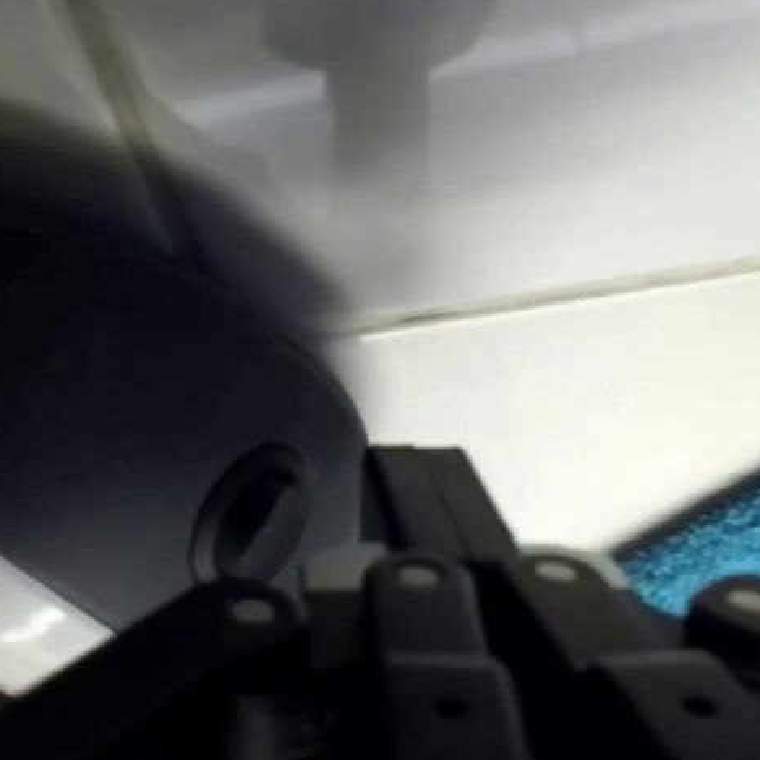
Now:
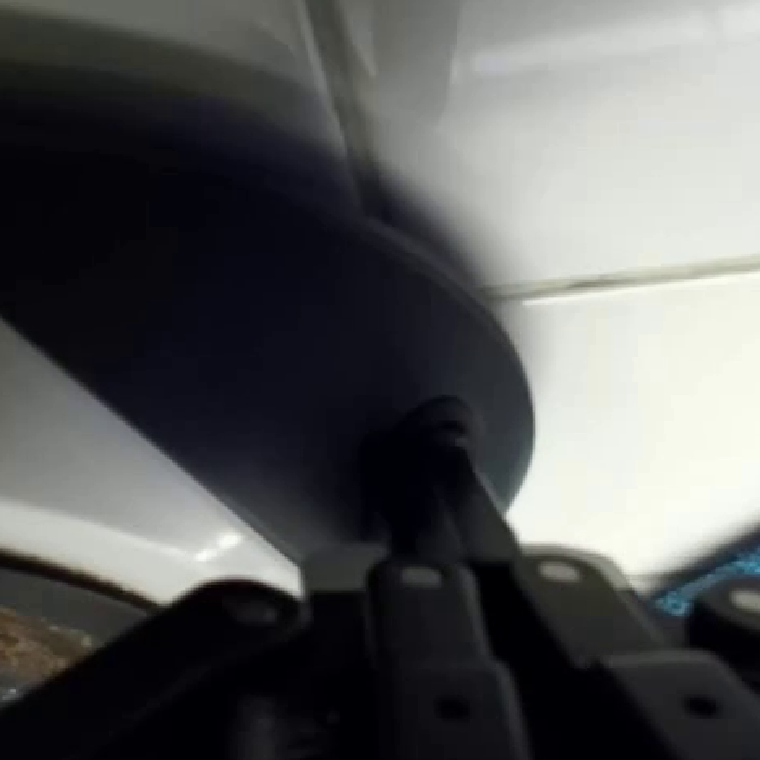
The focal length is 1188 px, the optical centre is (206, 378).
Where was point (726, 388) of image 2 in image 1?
[566, 415]
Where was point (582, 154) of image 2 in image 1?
[392, 188]
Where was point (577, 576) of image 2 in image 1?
on the gripper
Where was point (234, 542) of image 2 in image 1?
[53, 618]
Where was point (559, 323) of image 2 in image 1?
[387, 360]
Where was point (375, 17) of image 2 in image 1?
[158, 52]
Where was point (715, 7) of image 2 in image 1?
[507, 35]
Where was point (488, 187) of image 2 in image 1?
[301, 224]
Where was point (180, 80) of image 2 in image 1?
out of view
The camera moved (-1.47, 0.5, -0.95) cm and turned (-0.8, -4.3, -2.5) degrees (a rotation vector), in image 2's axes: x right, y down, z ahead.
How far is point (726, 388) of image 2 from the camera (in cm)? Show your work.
Same point in image 1: (566, 415)
Lens distortion: small
Without the rotation = (566, 415) rotated by (0.8, 4.3, 2.5) degrees = (664, 417)
Parallax in x = 664 - 726 = -62 px
Pixels from centre = 664 - 206 = 458 px
Depth = (focal length * move right - pixels from centre * move ahead) / parallax = (1188 * (-1.47) - 458 * (-0.95)) / (-62) = (-1746.36 - (-435.1)) / (-62) = -1311.26 / (-62) = 21.1 cm
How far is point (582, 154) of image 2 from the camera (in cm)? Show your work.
Same point in image 1: (392, 188)
Lens distortion: small
Without the rotation = (392, 188) rotated by (0.8, 4.3, 2.5) degrees = (494, 178)
Parallax in x = 494 - 582 = -88 px
Pixels from centre = 494 - 206 = 288 px
Depth = (focal length * move right - pixels from centre * move ahead) / parallax = (1188 * (-1.47) - 288 * (-0.95)) / (-88) = (-1746.36 - (-273.6)) / (-88) = -1472.76 / (-88) = 16.7 cm
